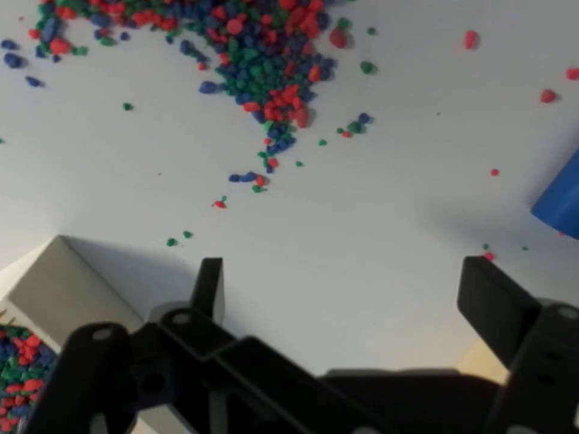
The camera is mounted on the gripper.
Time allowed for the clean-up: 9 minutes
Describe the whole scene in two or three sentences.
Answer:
Red, green and blue pebble-like pieces are scattered on a pale surface, with a large pile near the top. A light-coloured box holding more of the pieces sits at the lower left, and part of a blue object shows at the right edge. The black jaws of a gripper reach in from the bottom.
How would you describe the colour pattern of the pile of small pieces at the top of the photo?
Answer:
Mixed red, green and blue speckles
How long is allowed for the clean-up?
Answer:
9 minutes
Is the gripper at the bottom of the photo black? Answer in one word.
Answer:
Yes
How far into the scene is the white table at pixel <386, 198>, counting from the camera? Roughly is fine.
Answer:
roughly 10 inches
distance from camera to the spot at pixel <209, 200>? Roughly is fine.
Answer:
roughly 10 inches
